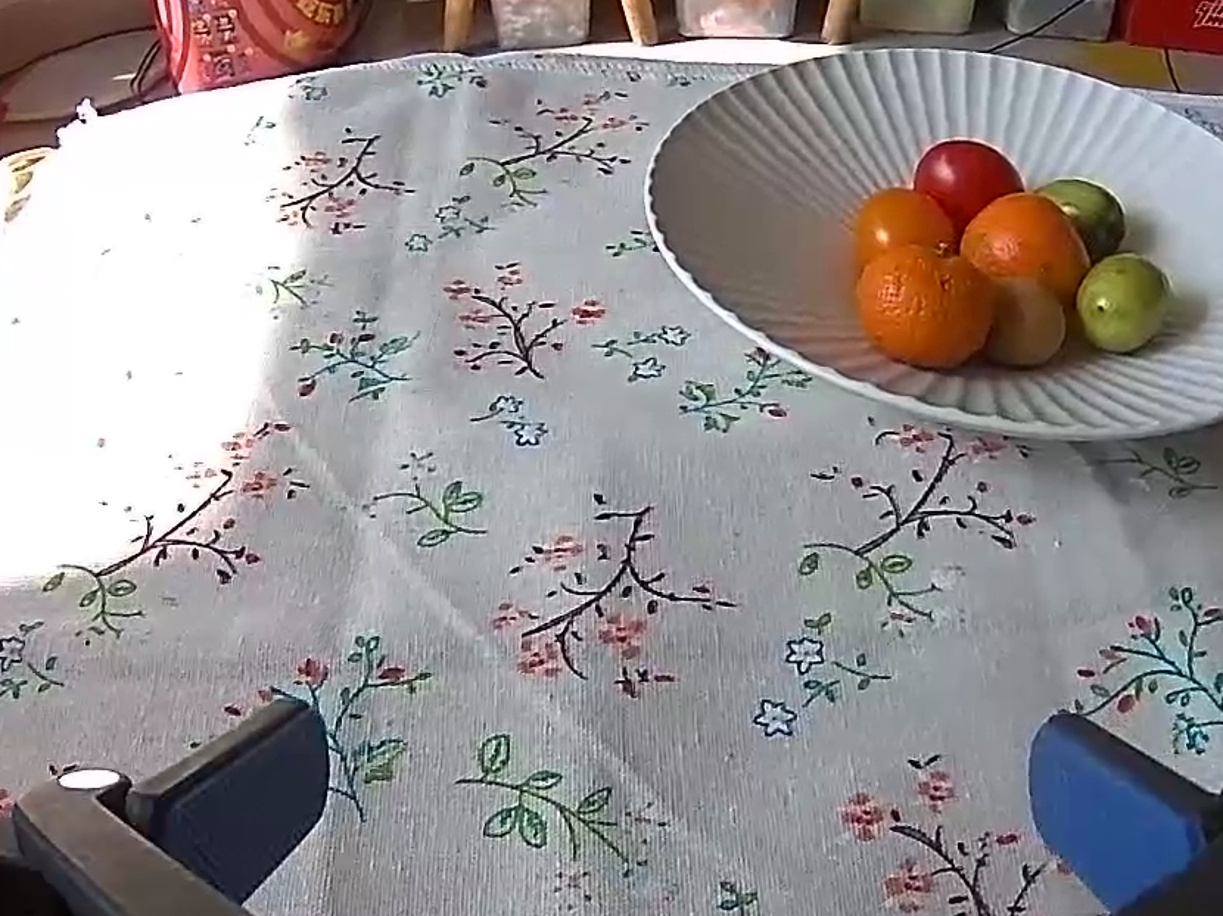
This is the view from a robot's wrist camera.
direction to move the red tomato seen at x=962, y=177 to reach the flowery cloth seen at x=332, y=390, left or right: left
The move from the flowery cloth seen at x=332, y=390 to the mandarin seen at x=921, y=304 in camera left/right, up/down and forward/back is 16.1 cm to the right, 1.9 cm up and 3.8 cm back.
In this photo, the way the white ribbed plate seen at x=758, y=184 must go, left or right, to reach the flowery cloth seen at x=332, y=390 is left.
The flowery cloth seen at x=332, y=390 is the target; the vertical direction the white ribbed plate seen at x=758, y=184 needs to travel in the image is down.
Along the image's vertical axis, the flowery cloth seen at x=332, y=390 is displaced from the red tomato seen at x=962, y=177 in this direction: down.
